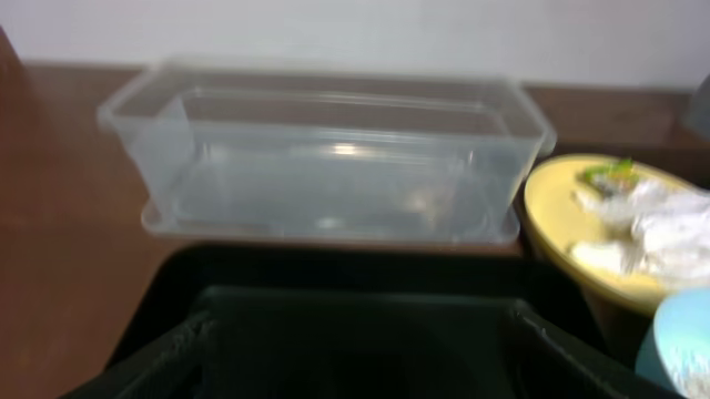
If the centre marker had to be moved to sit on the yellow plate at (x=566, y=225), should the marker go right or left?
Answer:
right
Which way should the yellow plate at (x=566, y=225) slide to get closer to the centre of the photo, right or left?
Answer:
left
